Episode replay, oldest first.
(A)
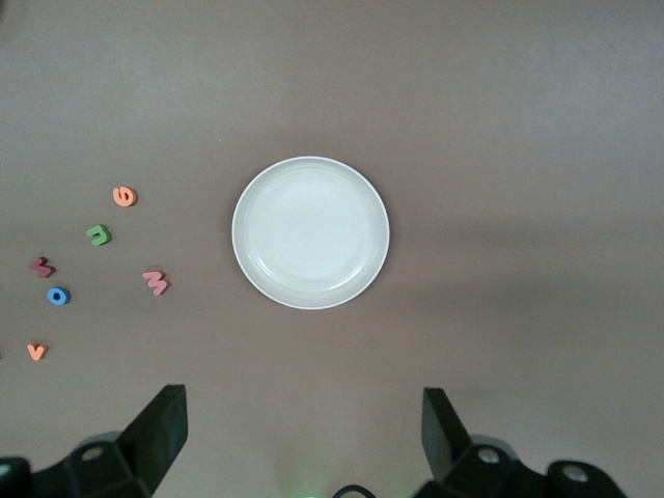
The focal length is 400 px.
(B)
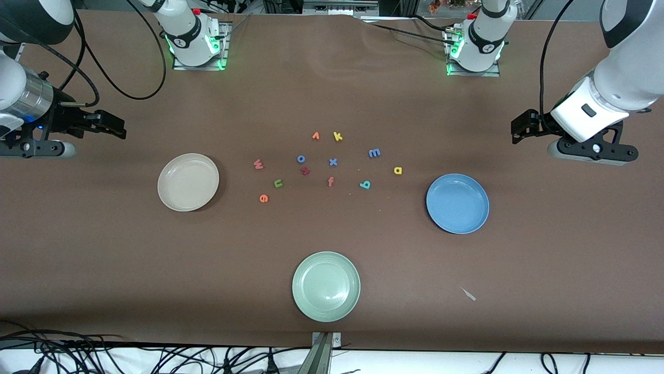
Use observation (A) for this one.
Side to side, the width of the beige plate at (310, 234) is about 20cm.
